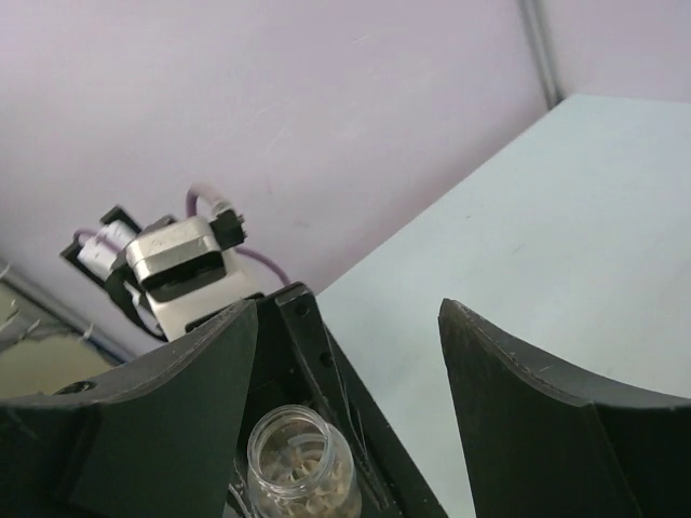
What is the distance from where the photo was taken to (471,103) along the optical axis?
2.821 ft

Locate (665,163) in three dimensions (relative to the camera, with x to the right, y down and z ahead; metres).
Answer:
(0.467, -0.146, 0.618)

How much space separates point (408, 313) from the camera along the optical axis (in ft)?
2.24

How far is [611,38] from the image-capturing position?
72.0 cm

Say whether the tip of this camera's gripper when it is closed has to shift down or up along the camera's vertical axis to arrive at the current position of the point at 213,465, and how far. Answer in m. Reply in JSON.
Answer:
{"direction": "down", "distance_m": 0.033}

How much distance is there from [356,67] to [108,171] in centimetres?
45.2

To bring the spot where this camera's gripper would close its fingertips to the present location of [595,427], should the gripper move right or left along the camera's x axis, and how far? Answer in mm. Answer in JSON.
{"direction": "right", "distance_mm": 34}

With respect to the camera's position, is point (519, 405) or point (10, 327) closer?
point (519, 405)

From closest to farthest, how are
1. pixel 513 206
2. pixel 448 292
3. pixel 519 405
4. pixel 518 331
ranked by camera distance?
1. pixel 519 405
2. pixel 518 331
3. pixel 448 292
4. pixel 513 206

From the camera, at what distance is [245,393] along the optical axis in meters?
0.13

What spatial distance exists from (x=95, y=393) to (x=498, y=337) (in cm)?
8.8

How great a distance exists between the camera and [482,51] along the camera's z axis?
82.3 cm

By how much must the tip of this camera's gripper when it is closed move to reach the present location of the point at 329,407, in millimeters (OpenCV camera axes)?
(-10, 64, 85)

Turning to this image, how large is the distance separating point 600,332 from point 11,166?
0.83 metres

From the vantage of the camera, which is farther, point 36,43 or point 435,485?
point 36,43

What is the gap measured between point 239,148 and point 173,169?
11.5 centimetres

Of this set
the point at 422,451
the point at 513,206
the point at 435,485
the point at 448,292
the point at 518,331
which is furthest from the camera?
the point at 513,206

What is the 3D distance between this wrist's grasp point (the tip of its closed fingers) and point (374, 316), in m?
0.58

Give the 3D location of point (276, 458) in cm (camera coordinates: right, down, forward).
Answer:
(-3.3, 8.8, 18.8)

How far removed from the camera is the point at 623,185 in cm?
63.2

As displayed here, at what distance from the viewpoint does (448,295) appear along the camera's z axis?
2.178 feet

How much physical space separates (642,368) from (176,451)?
1.659 ft

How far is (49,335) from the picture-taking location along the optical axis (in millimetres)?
698

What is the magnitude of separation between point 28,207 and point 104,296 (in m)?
0.18

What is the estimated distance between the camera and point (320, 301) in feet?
2.72

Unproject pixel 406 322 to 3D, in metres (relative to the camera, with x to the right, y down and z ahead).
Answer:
(0.089, 0.096, 0.671)

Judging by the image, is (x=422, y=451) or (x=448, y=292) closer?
(x=422, y=451)
